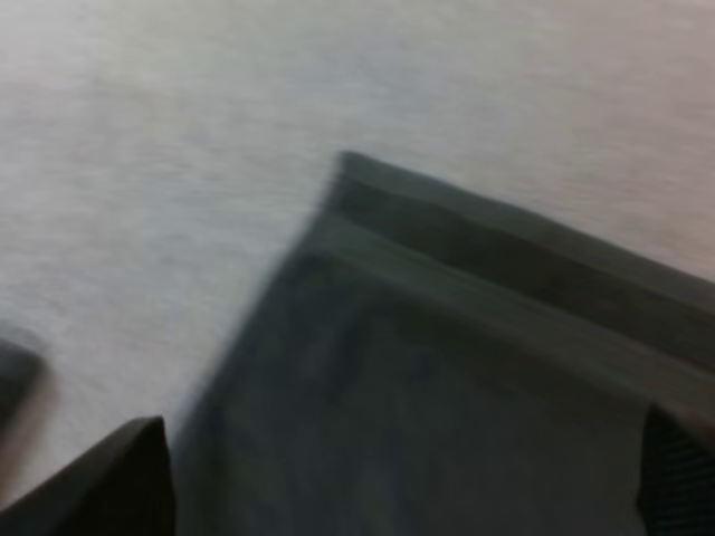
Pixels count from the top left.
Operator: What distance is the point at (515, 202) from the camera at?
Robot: 0.390 metres
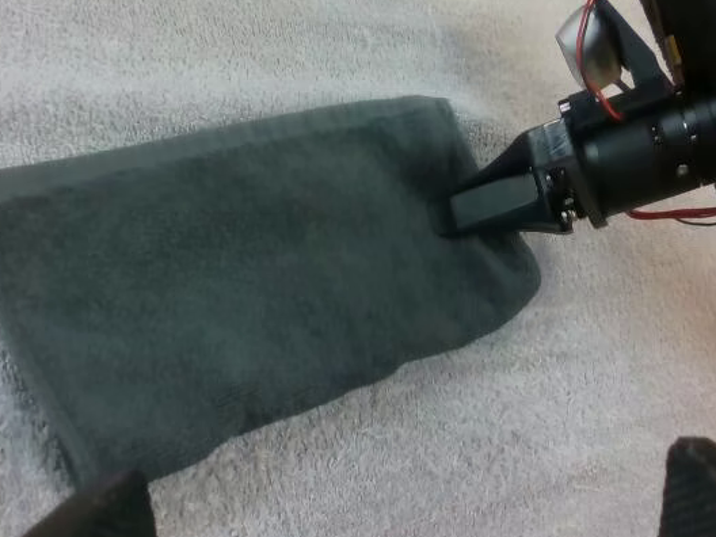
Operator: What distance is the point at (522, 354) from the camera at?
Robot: 0.484 metres
